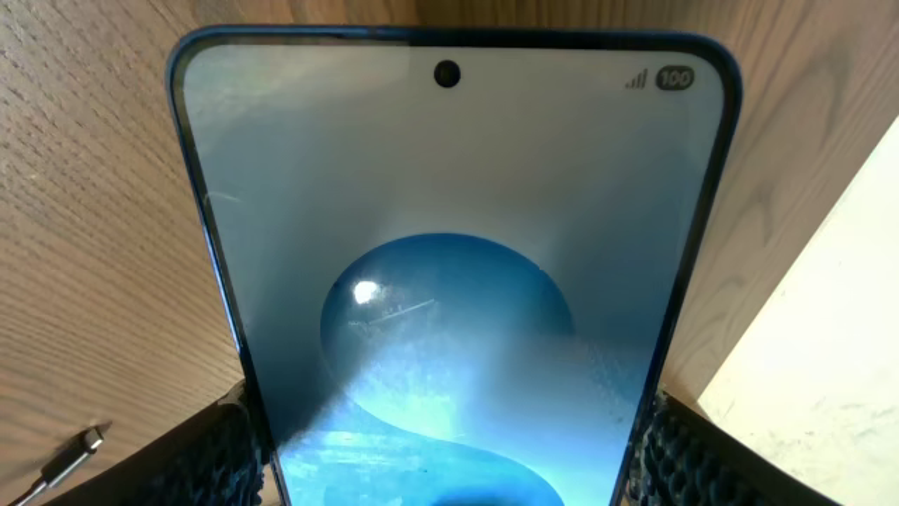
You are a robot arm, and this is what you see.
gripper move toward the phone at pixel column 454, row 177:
0 inches to the right, then 2 inches up, then 0 inches back
